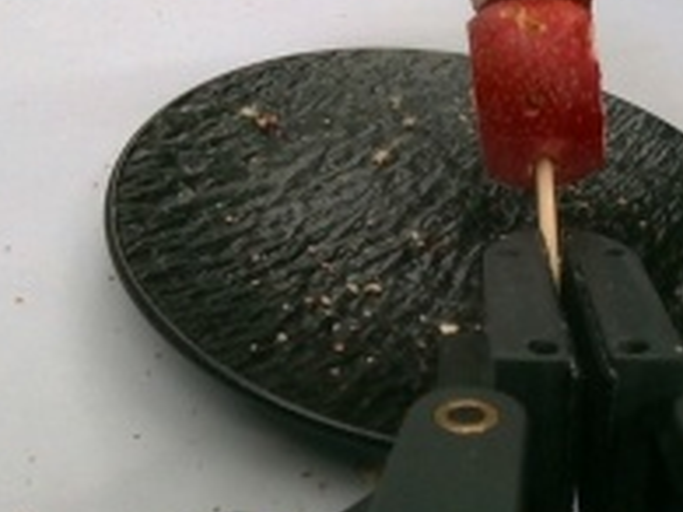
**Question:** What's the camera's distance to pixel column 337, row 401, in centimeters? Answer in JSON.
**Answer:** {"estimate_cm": 16.8}

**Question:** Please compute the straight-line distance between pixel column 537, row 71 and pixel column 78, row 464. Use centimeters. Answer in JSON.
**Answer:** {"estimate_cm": 13.4}

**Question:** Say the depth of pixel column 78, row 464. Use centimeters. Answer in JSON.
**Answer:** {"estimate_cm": 17.9}

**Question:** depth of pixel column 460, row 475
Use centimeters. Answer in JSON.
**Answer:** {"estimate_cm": 6.3}

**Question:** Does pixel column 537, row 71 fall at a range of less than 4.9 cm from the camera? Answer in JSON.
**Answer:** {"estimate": false}

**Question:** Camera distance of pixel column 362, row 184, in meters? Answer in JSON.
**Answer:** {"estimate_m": 0.257}

